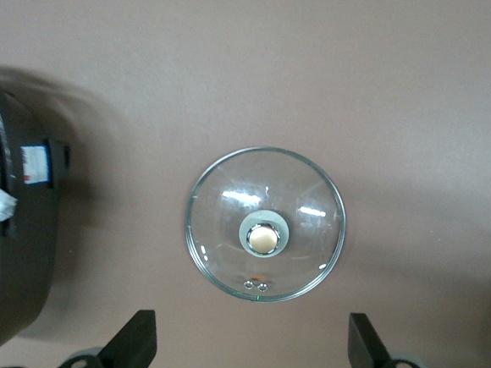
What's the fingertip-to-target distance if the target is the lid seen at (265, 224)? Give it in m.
Something like 0.282 meters.
